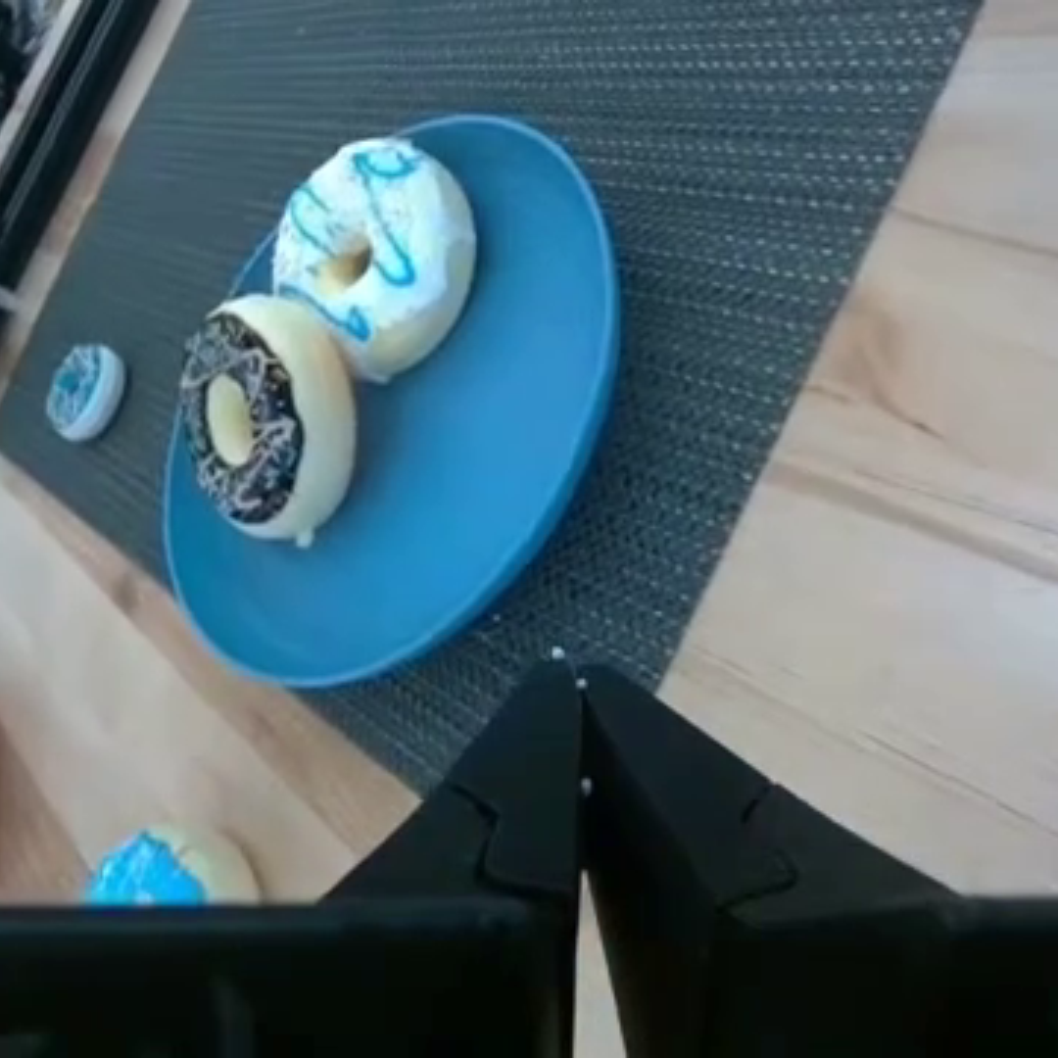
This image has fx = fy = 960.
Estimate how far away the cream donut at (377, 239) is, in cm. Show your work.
Physical size ≈ 6.1 cm
Edges: (322, 310), (453, 184)
Apparent size = √((453 − 322)² + (310 − 184)²) = 182 px
Depth = focal length × physical size / apparent size = 960 × 6.1 / 182 = 32.2 cm
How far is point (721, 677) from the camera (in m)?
0.241
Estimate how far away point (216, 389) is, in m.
0.332
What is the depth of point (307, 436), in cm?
30.1
